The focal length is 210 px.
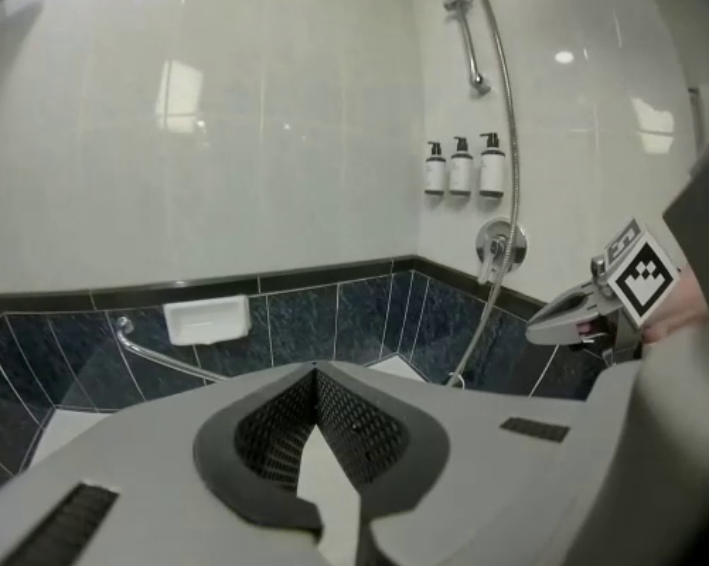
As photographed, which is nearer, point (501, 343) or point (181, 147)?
point (181, 147)

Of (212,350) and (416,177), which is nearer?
(212,350)

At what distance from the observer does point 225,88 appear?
12.43 inches

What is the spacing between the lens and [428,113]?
0.621m

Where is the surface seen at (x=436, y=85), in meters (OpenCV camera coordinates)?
(0.317, -0.654, 0.551)

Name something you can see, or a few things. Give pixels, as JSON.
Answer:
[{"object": "chrome rail", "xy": [469, 34]}]

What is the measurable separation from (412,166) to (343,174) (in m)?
0.282

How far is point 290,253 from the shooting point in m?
0.567

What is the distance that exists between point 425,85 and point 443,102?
120 mm

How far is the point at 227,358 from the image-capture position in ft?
1.902

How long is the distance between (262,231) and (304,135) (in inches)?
10.99

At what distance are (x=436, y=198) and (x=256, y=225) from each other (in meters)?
0.593

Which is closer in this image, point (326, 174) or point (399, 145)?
point (326, 174)

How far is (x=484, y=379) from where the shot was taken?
2.127ft

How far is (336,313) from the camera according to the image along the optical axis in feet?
2.400

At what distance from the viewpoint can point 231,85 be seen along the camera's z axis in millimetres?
319

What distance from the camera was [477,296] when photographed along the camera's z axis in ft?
2.111

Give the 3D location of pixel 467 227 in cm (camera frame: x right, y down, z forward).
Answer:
(35.4, -16.2, 63.0)
